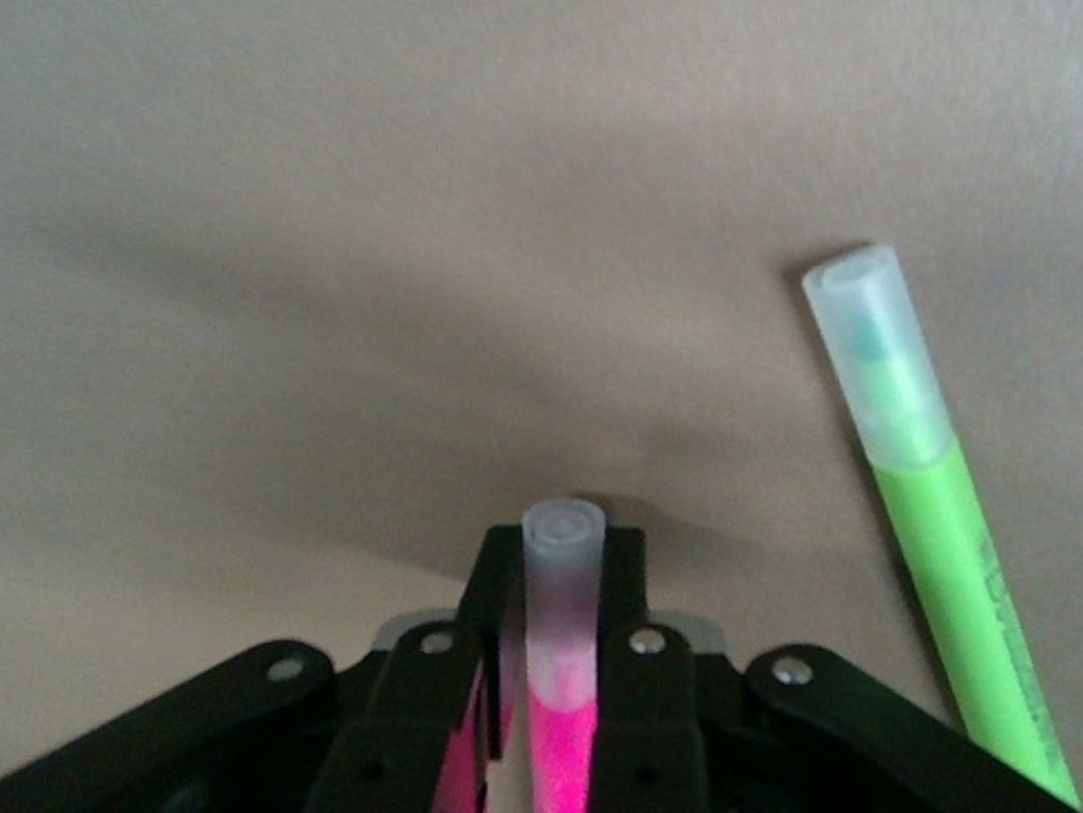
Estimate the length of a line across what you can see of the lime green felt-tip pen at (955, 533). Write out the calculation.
Actual size ≈ 1.7 cm
Endpoints: (901, 553), (986, 522)
Size in the image = sqrt((986 - 901)^2 + (553 - 522)^2) = 90 px
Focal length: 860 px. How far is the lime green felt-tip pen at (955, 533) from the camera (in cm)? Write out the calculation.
Depth = focal length * actual size / size in the image = 860 * 1.7 / 90 = 16.2 cm
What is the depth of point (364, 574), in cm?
17.6
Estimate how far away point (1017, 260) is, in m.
0.14
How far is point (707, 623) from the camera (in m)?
0.17
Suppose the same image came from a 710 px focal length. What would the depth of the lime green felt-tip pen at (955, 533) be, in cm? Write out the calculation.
Depth = focal length * actual size / size in the image = 710 * 1.7 / 90 = 13.4 cm
